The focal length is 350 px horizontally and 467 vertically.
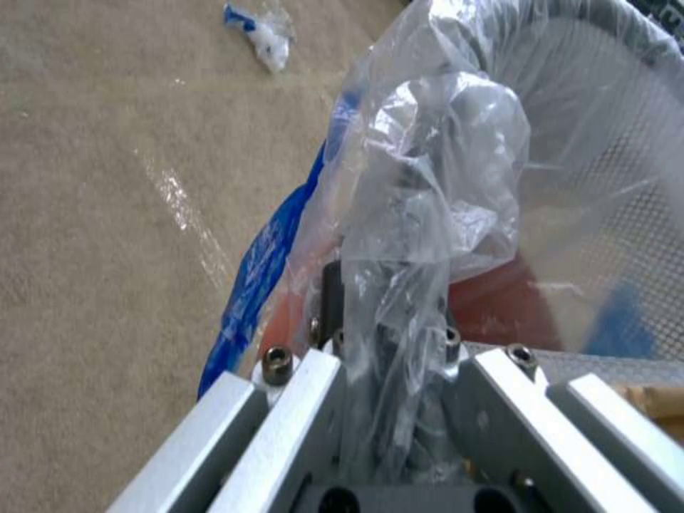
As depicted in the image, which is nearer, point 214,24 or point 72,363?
point 72,363

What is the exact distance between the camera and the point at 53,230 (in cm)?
41.2

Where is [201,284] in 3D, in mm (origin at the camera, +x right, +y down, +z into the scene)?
(-198, 31, 487)

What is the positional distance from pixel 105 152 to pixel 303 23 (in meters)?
0.827

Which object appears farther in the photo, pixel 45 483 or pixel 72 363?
pixel 72 363

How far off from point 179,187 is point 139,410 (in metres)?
0.270

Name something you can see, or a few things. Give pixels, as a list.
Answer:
- clear liner (427, 214)

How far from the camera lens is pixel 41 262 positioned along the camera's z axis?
1.276 ft

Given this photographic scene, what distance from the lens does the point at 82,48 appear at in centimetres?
57.1

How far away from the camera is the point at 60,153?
0.462 m

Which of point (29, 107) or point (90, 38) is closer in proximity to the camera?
point (29, 107)

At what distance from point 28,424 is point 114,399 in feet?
0.223

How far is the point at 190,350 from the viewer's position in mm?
434

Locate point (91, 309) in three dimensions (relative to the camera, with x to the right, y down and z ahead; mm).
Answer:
(-288, 46, 394)

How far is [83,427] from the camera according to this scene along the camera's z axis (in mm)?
340

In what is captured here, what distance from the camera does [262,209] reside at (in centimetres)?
62.4

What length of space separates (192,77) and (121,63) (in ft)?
0.411

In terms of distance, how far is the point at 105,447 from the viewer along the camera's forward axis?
34.1 cm
